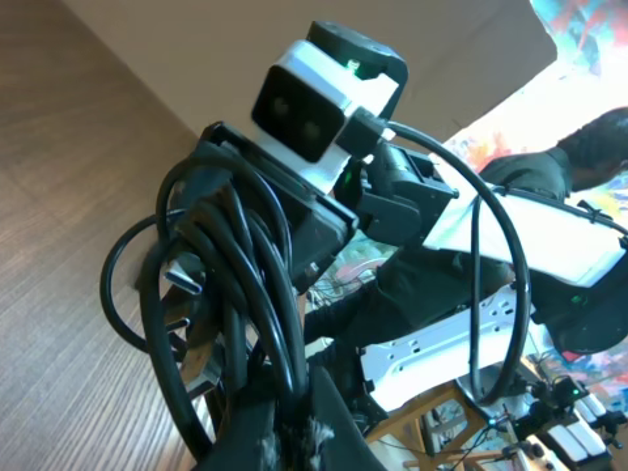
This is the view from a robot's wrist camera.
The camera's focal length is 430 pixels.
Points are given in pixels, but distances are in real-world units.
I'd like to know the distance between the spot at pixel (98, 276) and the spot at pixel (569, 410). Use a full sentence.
Taking depth into account, the spot at pixel (98, 276) and the spot at pixel (569, 410) are 1.614 metres apart.
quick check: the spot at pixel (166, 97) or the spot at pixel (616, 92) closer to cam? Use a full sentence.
When the spot at pixel (166, 97) and the spot at pixel (616, 92) are compared by distance to the camera, the closer is the spot at pixel (166, 97).
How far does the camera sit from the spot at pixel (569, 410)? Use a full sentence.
The distance between the lens and the spot at pixel (569, 410) is 1.489 metres.
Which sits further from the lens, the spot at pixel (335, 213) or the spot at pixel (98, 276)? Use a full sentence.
Seen from the camera, of the spot at pixel (98, 276) and the spot at pixel (335, 213) the further one is the spot at pixel (98, 276).
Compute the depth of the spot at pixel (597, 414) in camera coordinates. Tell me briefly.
The depth of the spot at pixel (597, 414) is 2.380 metres.
